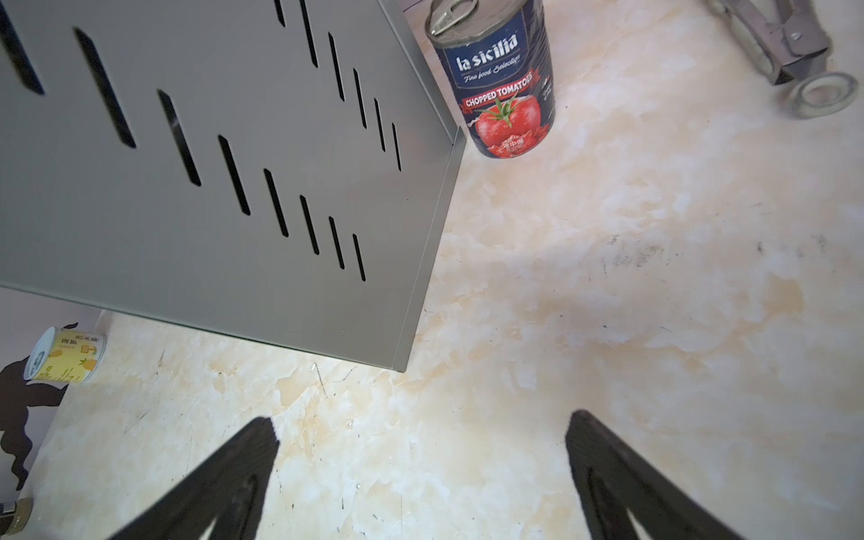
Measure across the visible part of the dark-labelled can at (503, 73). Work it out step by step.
True span ≈ 7.5 cm
Edges: (450, 81), (552, 66)
Apparent span = √((552 − 450)² + (81 − 66)²) = 103 px
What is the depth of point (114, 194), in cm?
9.2
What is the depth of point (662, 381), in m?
0.165
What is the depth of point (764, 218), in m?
0.169
